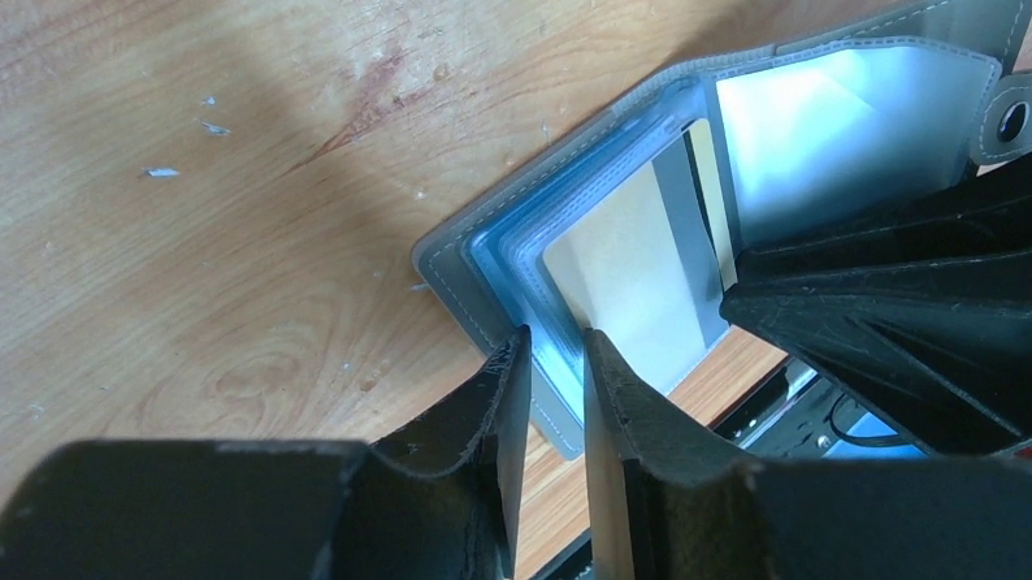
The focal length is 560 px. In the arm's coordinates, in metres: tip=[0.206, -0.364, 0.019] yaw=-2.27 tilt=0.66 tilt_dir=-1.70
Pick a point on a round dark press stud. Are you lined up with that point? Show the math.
Round dark press stud: pixel (1015, 117)
Going straight down, the gripper lands at: (555, 339)
Offset right in the image: about 0.113 m
Offset up in the image: about 0.054 m
Image right, in the arm's axes = (cos(yaw), sin(yaw)) = (cos(-2.27), sin(-2.27)) = (-0.644, -0.765)
Image up, in the arm's axes = (-sin(yaw), cos(yaw)) = (0.765, -0.644)
Move = offset right * image right + offset up * image up = 0.113 * (-0.644, -0.765) + 0.054 * (0.765, -0.644) = (-0.031, -0.121) m
New position = tip + move = (0.206, -0.364) + (-0.031, -0.121) = (0.175, -0.485) m
Length of the move = sqrt((-0.031)^2 + (-0.121)^2) = 0.125 m
Lined up (within 0.02 m)? 0.125 >= 0.02, so no
